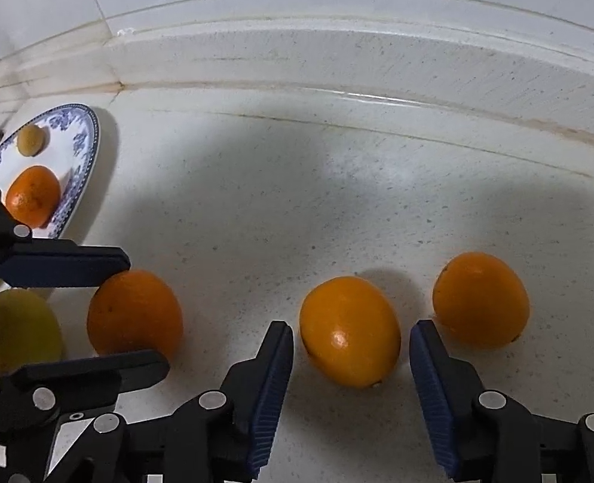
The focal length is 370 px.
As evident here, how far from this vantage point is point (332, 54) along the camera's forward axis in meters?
0.18

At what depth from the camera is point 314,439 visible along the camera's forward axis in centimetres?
11.6

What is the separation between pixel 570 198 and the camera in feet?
0.46

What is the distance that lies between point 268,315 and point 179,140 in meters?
0.13

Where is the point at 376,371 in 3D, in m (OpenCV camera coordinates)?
(0.023, 0.040, 0.106)

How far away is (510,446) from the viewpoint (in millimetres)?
57

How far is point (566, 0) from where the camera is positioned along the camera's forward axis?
0.11 meters

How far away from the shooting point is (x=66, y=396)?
0.09 meters

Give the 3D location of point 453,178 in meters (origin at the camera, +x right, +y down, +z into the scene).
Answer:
(0.072, -0.029, 0.159)

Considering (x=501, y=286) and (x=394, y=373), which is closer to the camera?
(x=501, y=286)

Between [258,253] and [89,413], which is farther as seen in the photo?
[258,253]

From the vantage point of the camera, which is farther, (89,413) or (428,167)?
(428,167)

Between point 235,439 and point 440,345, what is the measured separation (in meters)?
0.06

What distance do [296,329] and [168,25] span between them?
219 millimetres

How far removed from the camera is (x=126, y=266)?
139 mm

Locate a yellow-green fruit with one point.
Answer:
(20, 332)

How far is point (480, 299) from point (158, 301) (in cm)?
11.0

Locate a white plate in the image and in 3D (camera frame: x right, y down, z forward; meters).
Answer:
(86,146), at (-0.146, -0.062, 0.216)

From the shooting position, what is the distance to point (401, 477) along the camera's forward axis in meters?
0.10
